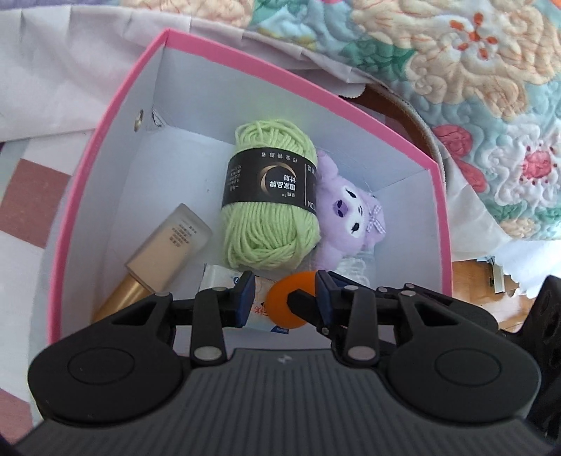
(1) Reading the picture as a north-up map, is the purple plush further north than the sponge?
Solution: yes
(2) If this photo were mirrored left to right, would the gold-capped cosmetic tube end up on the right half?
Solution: yes
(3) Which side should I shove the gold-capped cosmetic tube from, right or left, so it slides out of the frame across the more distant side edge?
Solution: left
